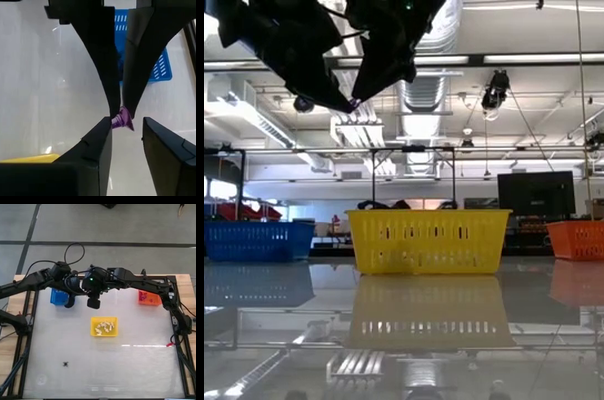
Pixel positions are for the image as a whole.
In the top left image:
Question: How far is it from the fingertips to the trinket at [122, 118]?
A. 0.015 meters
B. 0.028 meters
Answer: A. 0.015 meters

